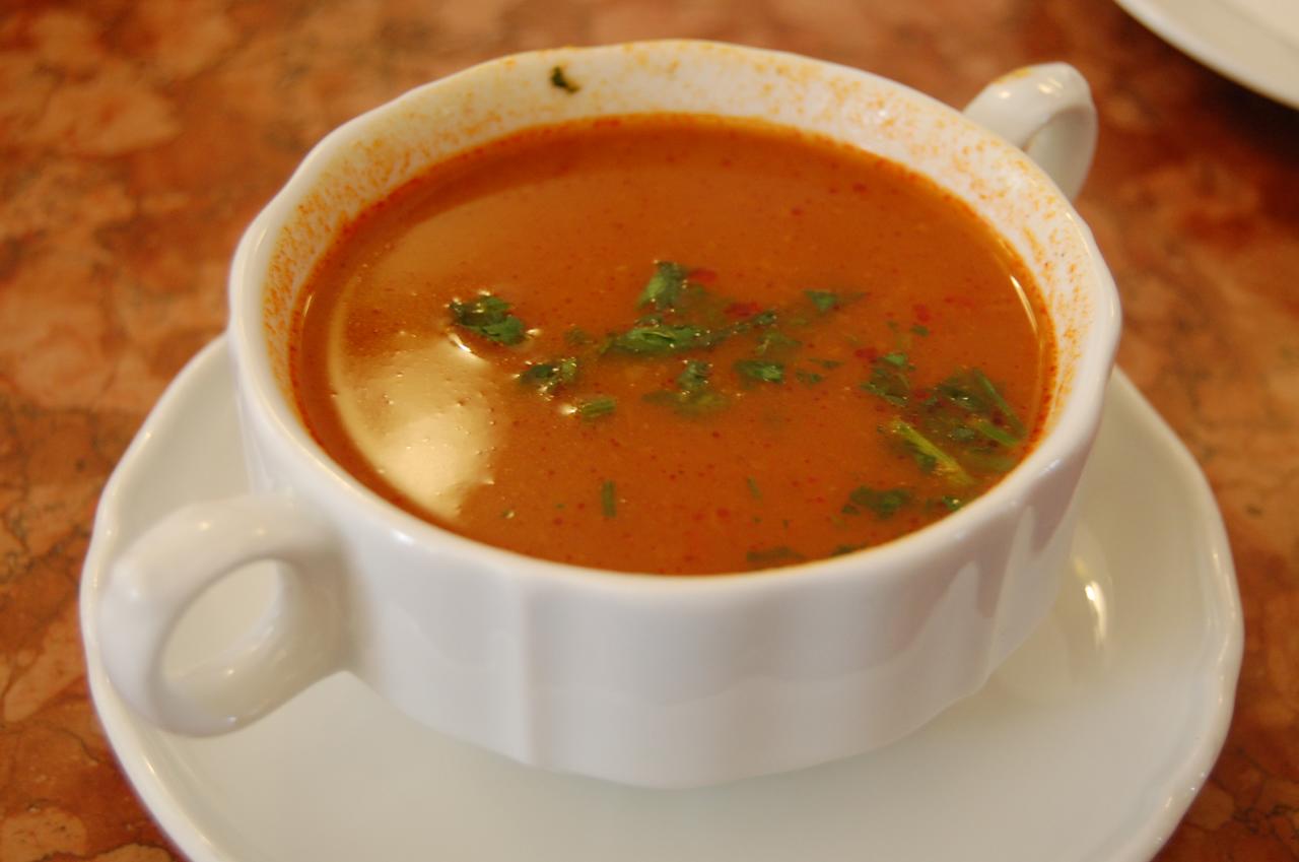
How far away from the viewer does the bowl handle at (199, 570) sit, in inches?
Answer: 10.4 inches
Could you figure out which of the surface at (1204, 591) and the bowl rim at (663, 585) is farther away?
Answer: the surface at (1204, 591)
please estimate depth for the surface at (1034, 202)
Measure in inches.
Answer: 13.1 inches
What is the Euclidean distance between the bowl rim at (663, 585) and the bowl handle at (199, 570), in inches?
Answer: 2.2 inches
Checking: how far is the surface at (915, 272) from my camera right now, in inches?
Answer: 13.3 inches
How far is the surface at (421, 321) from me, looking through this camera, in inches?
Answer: 12.9 inches
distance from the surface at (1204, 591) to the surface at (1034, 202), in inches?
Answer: 2.5 inches
